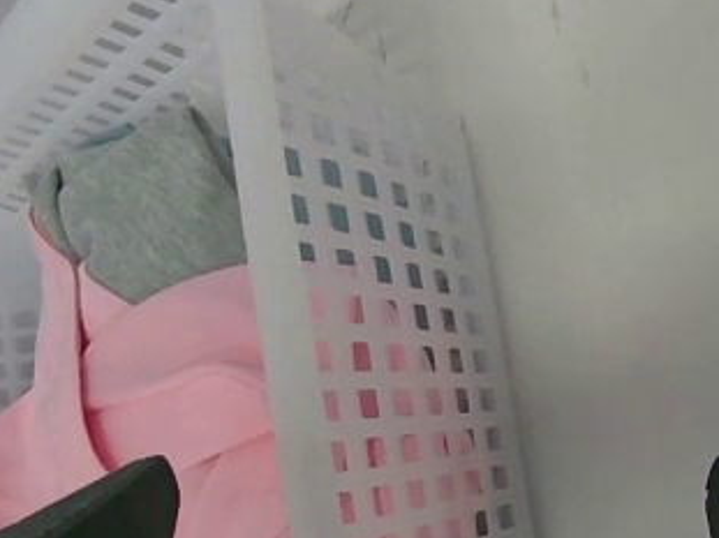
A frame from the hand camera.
### Find the grey cloth. Give the pixel, then the depth in inches. If it isn't there, say "can't see it".
(142, 204), 11 inches

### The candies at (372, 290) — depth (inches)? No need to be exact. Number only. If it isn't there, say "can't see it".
can't see it

